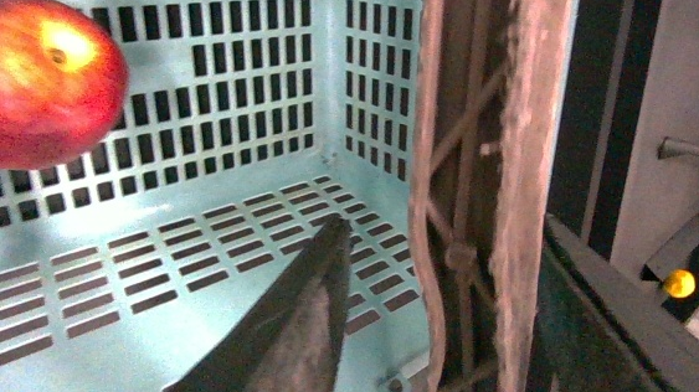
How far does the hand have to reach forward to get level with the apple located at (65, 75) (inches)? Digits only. 4.7
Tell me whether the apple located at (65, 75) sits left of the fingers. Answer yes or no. yes
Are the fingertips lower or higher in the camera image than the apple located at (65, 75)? lower
